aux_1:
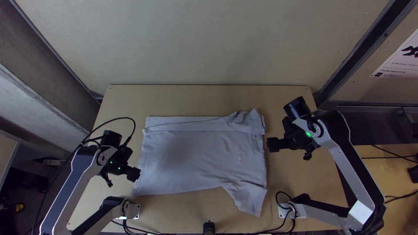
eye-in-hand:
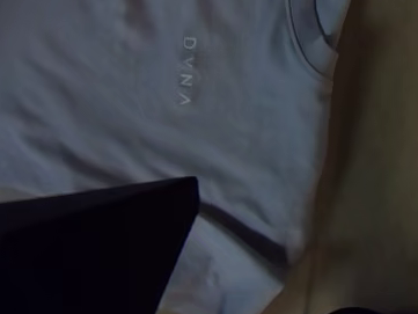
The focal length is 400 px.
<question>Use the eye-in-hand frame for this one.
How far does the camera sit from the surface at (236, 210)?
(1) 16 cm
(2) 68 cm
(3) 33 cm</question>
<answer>3</answer>
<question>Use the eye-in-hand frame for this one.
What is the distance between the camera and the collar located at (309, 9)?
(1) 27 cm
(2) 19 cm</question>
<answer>1</answer>
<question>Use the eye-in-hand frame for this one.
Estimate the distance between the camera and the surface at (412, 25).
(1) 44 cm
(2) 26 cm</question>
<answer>2</answer>
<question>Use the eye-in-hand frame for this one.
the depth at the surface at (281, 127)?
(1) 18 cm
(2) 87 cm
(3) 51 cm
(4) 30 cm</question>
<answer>4</answer>
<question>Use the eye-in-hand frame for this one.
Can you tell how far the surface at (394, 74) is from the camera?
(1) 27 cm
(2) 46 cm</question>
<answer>1</answer>
